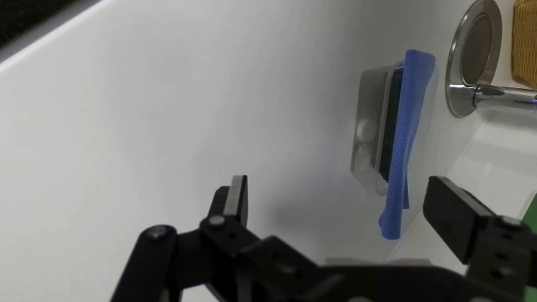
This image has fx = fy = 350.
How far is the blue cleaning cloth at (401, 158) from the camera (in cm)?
37.6
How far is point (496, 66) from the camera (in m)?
0.698
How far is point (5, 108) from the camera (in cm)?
21.8
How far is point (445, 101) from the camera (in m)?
0.604
